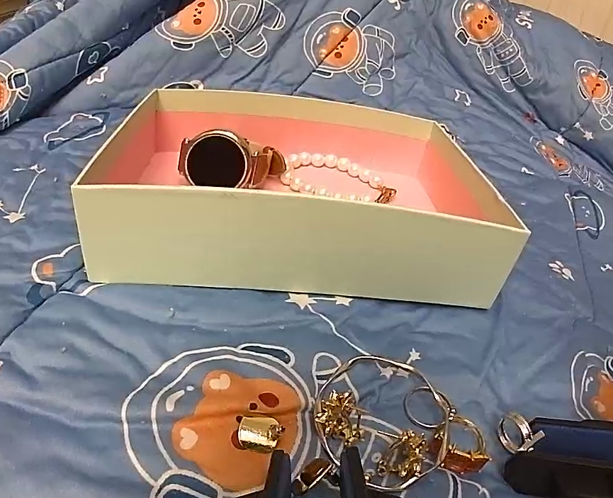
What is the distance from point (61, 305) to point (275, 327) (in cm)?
9.2

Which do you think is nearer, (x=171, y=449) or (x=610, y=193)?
(x=171, y=449)

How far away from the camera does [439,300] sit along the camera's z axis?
0.202 m

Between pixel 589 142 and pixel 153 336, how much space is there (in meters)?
0.580

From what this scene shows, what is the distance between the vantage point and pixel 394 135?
30.4 cm

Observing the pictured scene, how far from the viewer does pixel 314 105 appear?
28.8cm

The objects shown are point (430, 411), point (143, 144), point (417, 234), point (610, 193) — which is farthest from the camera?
point (610, 193)

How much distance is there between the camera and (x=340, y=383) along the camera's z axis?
0.511 feet

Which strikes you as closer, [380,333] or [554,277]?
[380,333]

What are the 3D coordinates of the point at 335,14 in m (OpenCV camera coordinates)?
(0.027, -0.242, 0.398)

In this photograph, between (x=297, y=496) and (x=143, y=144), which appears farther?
(x=143, y=144)

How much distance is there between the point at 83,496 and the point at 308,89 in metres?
0.390

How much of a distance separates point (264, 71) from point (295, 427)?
1.149 feet

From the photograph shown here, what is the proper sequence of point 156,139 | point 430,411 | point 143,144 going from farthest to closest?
point 156,139 → point 143,144 → point 430,411

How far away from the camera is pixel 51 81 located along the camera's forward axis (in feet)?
0.991

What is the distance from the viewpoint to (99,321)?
6.26 inches

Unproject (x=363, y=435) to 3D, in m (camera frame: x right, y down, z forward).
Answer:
(0.020, 0.064, 0.139)

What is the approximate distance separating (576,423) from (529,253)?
0.531 feet

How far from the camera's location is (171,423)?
12.8cm

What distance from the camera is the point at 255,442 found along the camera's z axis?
0.128m

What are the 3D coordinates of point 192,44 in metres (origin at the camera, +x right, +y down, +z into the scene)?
(-0.101, -0.190, 0.355)

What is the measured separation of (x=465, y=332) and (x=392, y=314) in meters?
0.038

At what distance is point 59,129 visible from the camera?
0.297m
